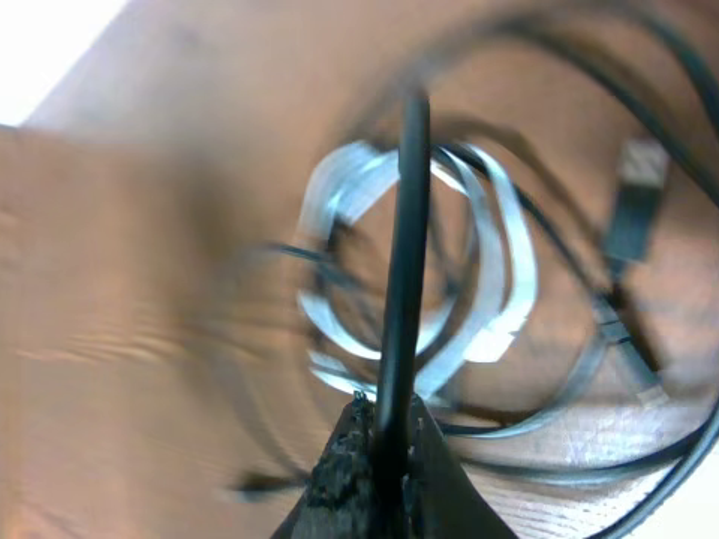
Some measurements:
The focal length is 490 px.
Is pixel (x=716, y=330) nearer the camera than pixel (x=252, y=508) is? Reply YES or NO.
YES
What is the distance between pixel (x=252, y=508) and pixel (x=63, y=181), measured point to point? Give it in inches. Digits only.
18.2
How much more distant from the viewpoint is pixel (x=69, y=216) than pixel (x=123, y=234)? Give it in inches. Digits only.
3.9
